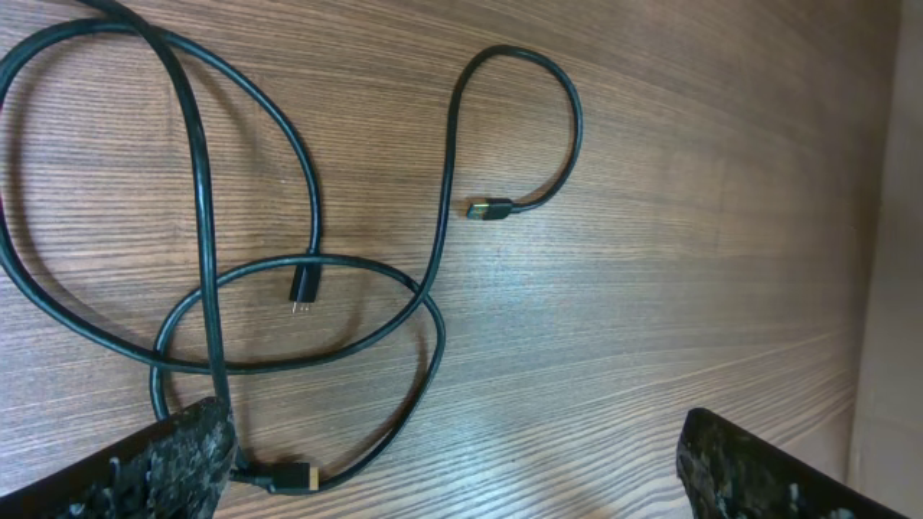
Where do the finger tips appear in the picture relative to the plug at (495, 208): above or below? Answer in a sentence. In the picture, the finger tips are below the plug at (495, 208).
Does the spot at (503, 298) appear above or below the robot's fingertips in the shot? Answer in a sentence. The spot at (503, 298) appears above the robot's fingertips in the shot.
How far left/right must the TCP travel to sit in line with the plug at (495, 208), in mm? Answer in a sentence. To line the gripper up with the plug at (495, 208), it needs to move 21 millimeters right.
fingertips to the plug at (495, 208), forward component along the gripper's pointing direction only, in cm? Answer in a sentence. Ignoring sideways offset, the plug at (495, 208) is ahead of the fingertips along the gripper's pointing direction by 22.1 centimeters.
